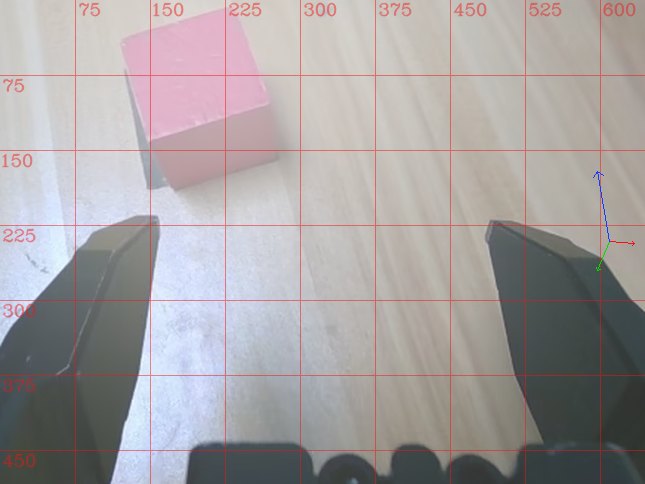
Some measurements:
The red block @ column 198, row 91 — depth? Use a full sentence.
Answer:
Seen from the camera, the red block @ column 198, row 91 lies at a depth of 6.8 inches.
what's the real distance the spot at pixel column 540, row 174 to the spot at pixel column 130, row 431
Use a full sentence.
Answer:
The real-world distance between the spot at pixel column 540, row 174 and the spot at pixel column 130, row 431 is approximately 6.4 inches.
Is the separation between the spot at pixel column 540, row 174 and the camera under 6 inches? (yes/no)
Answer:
no
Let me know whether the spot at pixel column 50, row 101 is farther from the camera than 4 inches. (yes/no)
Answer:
yes
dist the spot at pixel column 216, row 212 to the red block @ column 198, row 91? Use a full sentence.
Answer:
Measured in 3D, the distance from the spot at pixel column 216, row 212 to the red block @ column 198, row 91 is 1.8 inches.
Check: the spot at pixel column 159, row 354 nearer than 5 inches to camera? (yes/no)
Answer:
no
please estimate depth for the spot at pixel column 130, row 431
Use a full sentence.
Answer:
The spot at pixel column 130, row 431 appears at a camera distance of 7.1 inches.
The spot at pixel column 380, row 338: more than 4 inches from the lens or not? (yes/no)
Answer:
yes
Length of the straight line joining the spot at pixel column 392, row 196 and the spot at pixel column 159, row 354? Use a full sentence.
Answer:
Measured point to point, the spot at pixel column 392, row 196 and the spot at pixel column 159, row 354 are 3.8 inches apart.
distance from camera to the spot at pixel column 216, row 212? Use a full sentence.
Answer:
The z-distance from the camera to the spot at pixel column 216, row 212 is 8.0 inches.
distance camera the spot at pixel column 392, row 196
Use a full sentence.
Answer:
From the viewpoint of this photo, the spot at pixel column 392, row 196 is 8.2 inches away.
